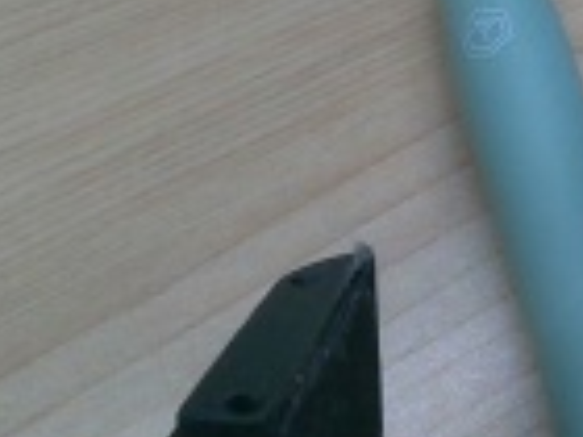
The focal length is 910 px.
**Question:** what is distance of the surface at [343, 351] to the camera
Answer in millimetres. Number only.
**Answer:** 90

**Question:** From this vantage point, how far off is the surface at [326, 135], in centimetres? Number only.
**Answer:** 19.6

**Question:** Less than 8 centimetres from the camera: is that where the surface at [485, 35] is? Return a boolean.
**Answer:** false

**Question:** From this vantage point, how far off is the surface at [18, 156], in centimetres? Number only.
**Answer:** 20.8

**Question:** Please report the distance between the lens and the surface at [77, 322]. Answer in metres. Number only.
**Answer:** 0.193

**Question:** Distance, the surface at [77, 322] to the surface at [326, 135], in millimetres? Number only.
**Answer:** 62

